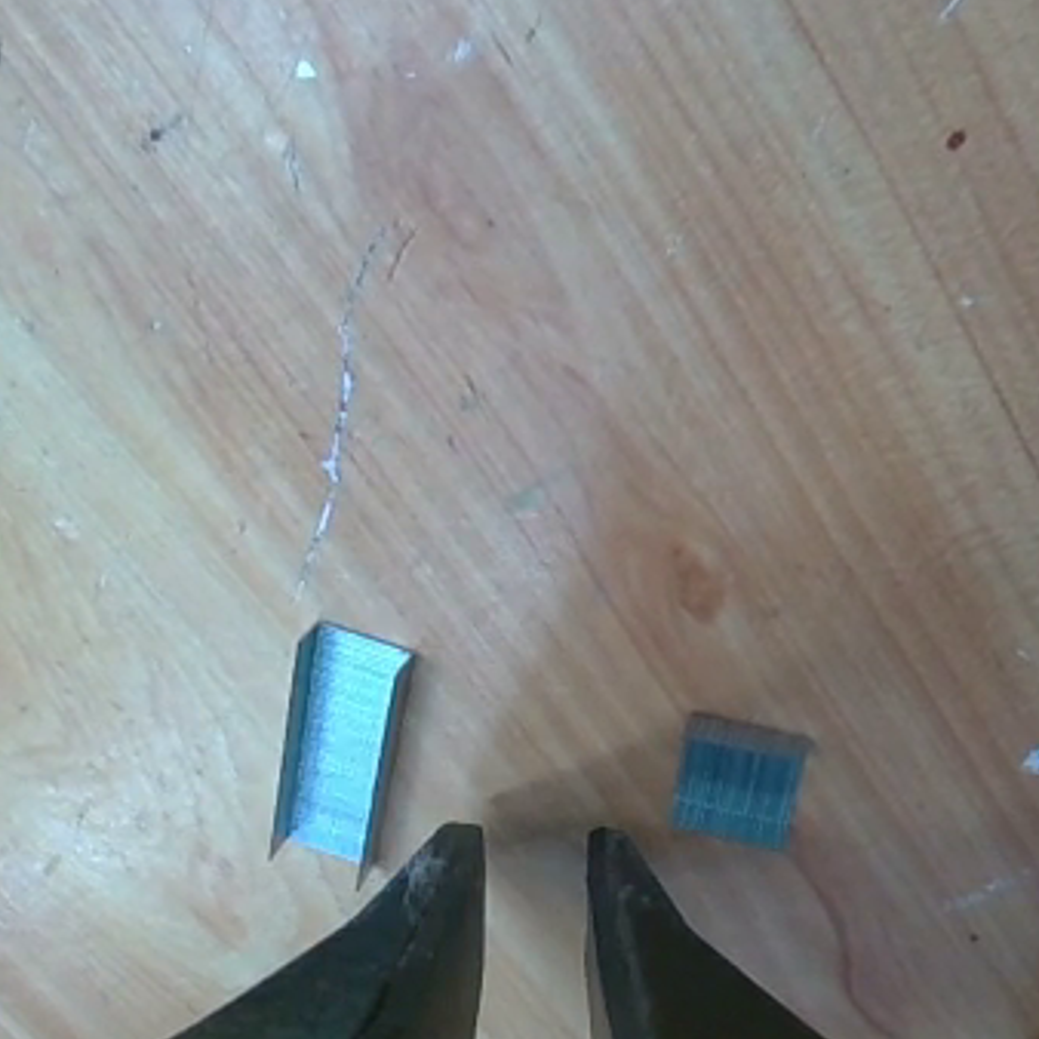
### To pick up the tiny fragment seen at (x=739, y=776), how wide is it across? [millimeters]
14mm

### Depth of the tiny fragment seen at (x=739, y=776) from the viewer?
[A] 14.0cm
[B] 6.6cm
[A]

